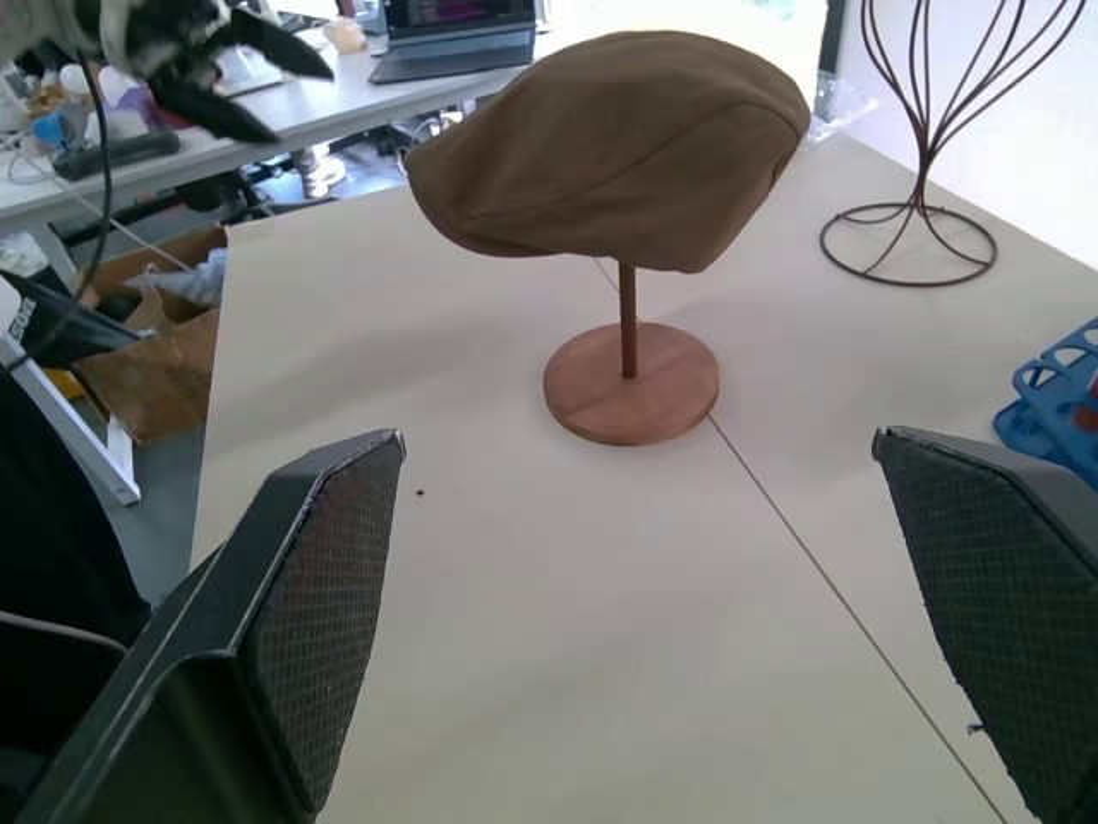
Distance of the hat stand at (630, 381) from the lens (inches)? It's about 21.4 in away.
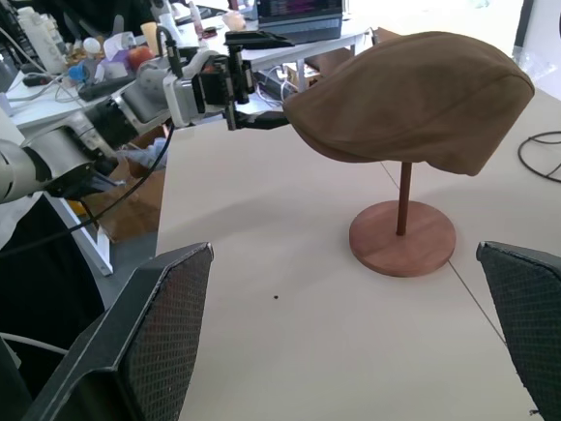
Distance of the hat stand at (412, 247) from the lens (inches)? It's about 19.7 in away.
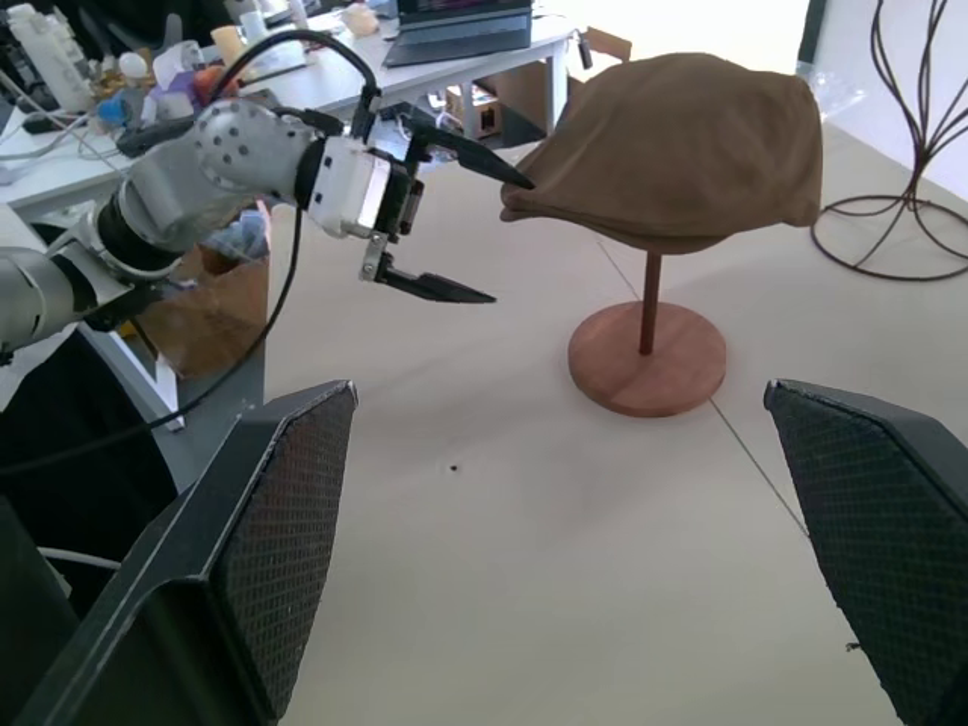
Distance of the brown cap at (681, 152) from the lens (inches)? It's about 14.5 in away.
